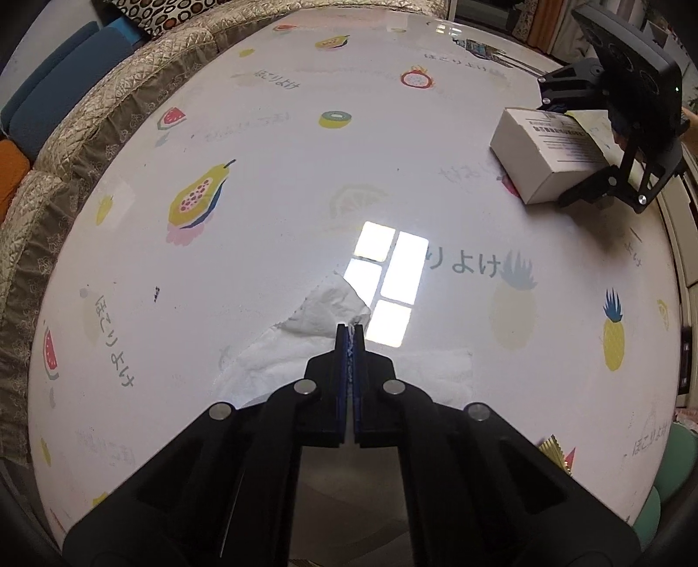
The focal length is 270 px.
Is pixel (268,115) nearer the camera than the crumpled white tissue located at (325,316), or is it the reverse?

the crumpled white tissue located at (325,316)

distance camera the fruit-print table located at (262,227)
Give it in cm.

15.5 centimeters

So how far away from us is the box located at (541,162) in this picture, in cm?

12.7 centimeters

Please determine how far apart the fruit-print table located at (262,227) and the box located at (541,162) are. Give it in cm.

18.0 centimeters

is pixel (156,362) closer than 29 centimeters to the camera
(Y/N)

Y

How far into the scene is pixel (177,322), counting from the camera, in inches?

5.3 inches

